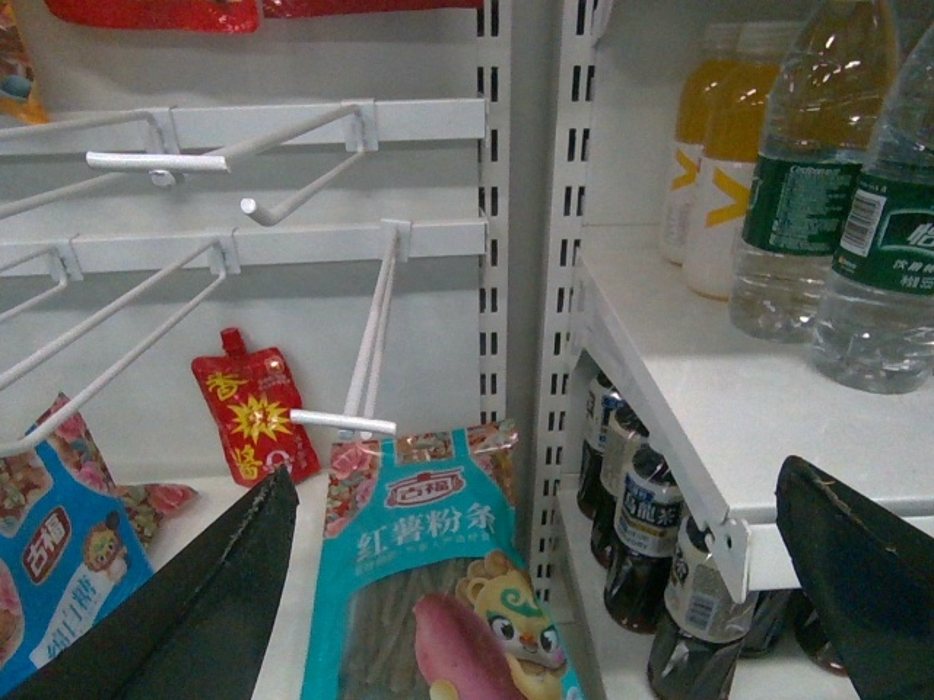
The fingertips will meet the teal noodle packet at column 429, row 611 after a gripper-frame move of 1.8 inches left, 12.0 inches down and 7.9 inches forward.
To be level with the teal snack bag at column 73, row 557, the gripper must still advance 6.7 inches.
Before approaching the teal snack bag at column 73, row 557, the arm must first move 10.2 inches left and 8.4 inches down.
